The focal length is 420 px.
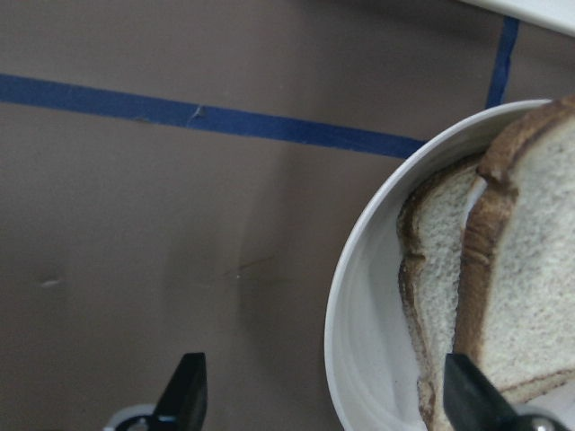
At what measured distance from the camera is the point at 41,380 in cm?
17.0

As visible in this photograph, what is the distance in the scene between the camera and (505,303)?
0.180 meters

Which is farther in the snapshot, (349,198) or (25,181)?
(349,198)

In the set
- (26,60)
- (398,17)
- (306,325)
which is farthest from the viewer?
(306,325)

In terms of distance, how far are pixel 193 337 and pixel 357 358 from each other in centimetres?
7.7

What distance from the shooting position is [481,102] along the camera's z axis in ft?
0.649

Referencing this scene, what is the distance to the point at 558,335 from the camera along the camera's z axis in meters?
0.196

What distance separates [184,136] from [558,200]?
0.151 metres

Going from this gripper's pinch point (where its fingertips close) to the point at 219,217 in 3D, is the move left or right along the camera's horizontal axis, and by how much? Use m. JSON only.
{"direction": "left", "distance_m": 0.042}

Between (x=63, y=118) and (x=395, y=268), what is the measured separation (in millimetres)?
155

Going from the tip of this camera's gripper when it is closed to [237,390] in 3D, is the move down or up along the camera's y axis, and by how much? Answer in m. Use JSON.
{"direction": "down", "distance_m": 0.024}

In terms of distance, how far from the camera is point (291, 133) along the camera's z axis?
0.176 meters

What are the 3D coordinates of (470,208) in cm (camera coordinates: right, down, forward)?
(8.0, -0.3, 18.6)

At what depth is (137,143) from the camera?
160 mm

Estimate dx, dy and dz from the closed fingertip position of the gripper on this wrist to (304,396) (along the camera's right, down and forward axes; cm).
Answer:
(-0.6, 3.2, 4.7)

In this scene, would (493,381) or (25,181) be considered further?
(493,381)

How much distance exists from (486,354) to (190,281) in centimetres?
13.6

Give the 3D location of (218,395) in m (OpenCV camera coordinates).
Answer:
(-0.034, 0.084, 0.194)

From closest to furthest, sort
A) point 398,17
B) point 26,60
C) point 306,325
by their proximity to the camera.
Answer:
1. point 26,60
2. point 398,17
3. point 306,325

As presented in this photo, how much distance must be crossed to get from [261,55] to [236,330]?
0.120m

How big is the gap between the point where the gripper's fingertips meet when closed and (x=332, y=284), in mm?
39

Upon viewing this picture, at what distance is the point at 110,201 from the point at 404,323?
0.147 m

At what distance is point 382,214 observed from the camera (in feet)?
0.642

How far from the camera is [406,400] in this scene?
21.5 cm

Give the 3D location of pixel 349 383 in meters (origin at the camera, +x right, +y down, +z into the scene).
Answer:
(0.027, 0.078, 0.191)

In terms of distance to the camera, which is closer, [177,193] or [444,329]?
[177,193]

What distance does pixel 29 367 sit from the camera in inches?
6.59
